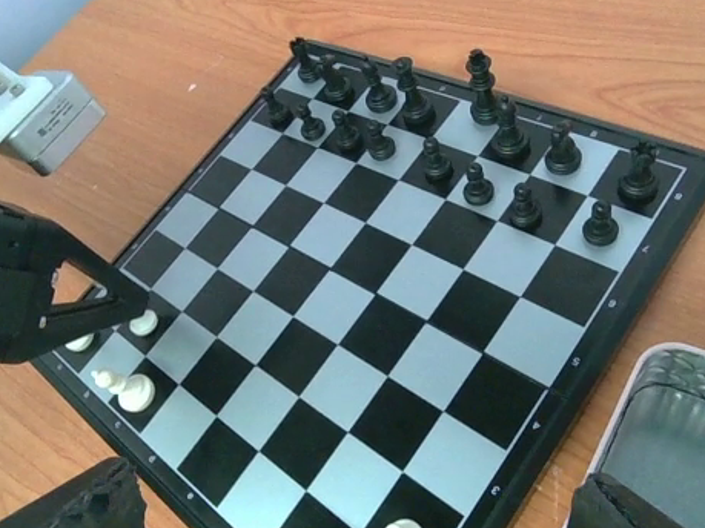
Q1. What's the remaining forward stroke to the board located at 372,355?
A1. It's 6.7 in.

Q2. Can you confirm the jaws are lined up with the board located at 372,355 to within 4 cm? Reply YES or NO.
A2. NO

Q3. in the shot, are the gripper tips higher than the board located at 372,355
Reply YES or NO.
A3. NO.

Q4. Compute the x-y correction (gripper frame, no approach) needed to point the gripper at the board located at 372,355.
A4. Move 0.2 in to the right and 3.5 in down.

